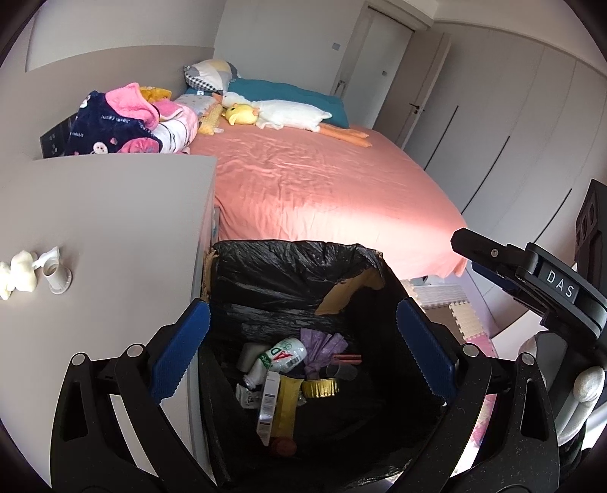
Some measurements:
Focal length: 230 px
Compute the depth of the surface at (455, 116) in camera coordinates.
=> 184.2 cm
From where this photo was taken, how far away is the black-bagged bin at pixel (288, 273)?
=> 42.6 cm
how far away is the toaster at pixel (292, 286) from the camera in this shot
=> No toaster in this image
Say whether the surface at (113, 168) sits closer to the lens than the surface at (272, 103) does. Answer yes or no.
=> Yes
